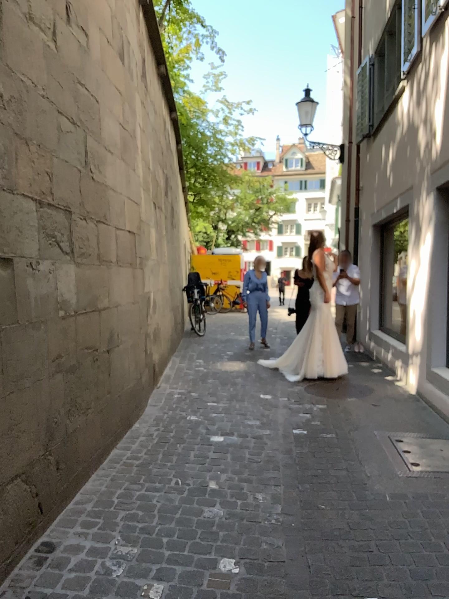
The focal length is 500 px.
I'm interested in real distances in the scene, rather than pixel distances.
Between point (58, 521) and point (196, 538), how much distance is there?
0.71 m

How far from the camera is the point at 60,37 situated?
292 centimetres

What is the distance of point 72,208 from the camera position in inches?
117

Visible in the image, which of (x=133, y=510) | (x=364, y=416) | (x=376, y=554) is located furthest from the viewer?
(x=364, y=416)

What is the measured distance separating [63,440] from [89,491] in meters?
0.39

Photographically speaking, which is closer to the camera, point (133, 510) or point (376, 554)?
point (376, 554)

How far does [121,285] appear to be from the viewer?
3.95 metres

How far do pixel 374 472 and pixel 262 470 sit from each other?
2.33 ft

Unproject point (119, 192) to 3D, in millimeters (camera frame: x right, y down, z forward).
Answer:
(-842, -839, 3996)

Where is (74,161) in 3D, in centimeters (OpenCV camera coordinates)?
(-91, -82, 304)

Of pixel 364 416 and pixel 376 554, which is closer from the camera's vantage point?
pixel 376 554

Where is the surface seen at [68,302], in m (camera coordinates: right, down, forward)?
(-0.89, 0.02, 2.85)

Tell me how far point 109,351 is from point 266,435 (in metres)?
1.38

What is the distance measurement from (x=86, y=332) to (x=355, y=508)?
1.87 metres

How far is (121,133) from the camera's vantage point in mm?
4184

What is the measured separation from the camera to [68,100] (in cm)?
297

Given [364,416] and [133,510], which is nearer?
[133,510]

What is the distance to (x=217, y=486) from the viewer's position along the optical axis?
2.99 metres

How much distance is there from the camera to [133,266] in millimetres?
4340

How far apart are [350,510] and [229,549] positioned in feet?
2.49

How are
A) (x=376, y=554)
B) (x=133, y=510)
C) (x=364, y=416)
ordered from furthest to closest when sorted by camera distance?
1. (x=364, y=416)
2. (x=133, y=510)
3. (x=376, y=554)

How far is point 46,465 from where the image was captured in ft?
8.22

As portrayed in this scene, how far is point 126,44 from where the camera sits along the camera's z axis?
4.55 m
